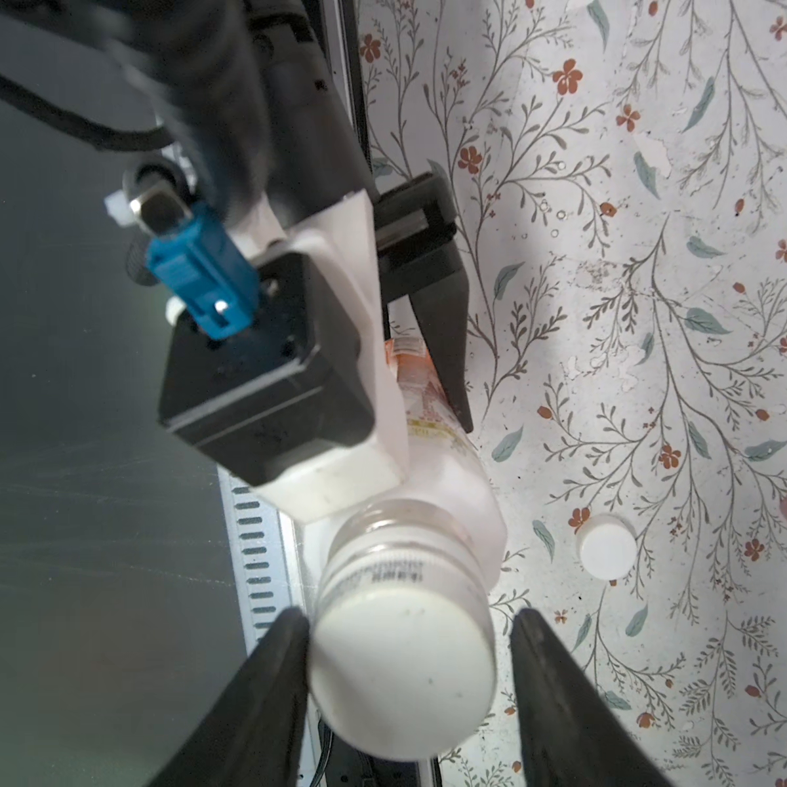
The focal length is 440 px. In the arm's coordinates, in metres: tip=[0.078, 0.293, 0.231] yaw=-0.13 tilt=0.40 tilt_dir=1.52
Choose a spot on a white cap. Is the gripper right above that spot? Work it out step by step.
White cap: pixel (403, 673)
Spot straight below the gripper: (413, 636)
Gap right in the picture ≈ -0.001 m
Gap up in the picture ≈ -0.001 m
Picture right, in the arm's axes = (cos(yaw), sin(yaw)) = (cos(-0.13), sin(-0.13)) = (0.992, -0.130)
Picture up, in the arm's axes = (-sin(yaw), cos(yaw)) = (0.130, 0.992)
Move = gap right × picture right + gap up × picture up = -0.001 × (0.992, -0.130) + (-0.001) × (0.130, 0.992) = (-0.001, -0.001) m
New position = tip + move = (0.078, 0.293) + (-0.001, -0.001) = (0.077, 0.292) m
Length of the move = √((-0.001)² + (-0.001)²) = 0.001 m
Lined up (within 0.02 m)? 0.001 < 0.02, so yes
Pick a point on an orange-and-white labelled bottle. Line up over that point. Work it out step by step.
Orange-and-white labelled bottle: pixel (458, 487)
Spot straight below the gripper: (413, 636)
Gap right in the picture ≈ 0.011 m
Gap up in the picture ≈ 0.025 m
Picture right, in the arm's axes = (cos(yaw), sin(yaw)) = (cos(-0.13), sin(-0.13)) = (0.992, -0.130)
Picture up, in the arm's axes = (-sin(yaw), cos(yaw)) = (0.130, 0.992)
Move = gap right × picture right + gap up × picture up = 0.011 × (0.992, -0.130) + 0.025 × (0.130, 0.992) = (0.014, 0.023) m
New position = tip + move = (0.078, 0.293) + (0.014, 0.023) = (0.092, 0.316) m
Length of the move = √(0.014² + 0.023²) = 0.027 m
Already lined up (within 0.02 m)? 0.027 ≥ 0.02, so no
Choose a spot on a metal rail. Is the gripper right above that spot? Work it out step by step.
Metal rail: pixel (256, 544)
Spot straight below the gripper: (413, 636)
Gap right in the picture ≈ -0.124 m
Gap up in the picture ≈ -0.075 m, ignoring height (the point only appears above the landing spot because of the viewpoint)
Picture right, in the arm's axes = (cos(yaw), sin(yaw)) = (cos(-0.13), sin(-0.13)) = (0.992, -0.130)
Picture up, in the arm's axes = (-sin(yaw), cos(yaw)) = (0.130, 0.992)
Move = gap right × picture right + gap up × picture up = -0.124 × (0.992, -0.130) + (-0.075) × (0.130, 0.992) = (-0.133, -0.058) m
New position = tip + move = (0.078, 0.293) + (-0.133, -0.058) = (-0.055, 0.235) m
Length of the move = √((-0.133)² + (-0.058)²) = 0.145 m
Lined up (within 0.02 m)? 0.145 ≥ 0.02, so no
